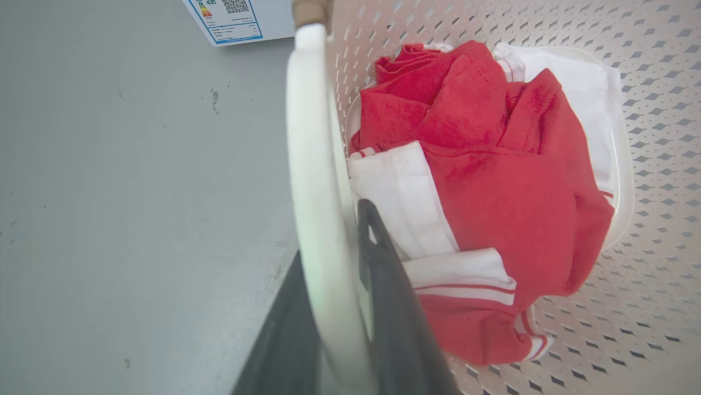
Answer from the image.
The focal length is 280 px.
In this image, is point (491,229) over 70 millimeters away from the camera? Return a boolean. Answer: true
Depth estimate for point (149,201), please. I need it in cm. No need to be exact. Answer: 42 centimeters
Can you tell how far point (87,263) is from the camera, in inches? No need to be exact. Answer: 16 inches
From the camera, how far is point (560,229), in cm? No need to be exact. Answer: 15 centimeters
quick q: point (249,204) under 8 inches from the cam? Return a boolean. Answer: false
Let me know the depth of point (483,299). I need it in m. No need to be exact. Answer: 0.16 meters
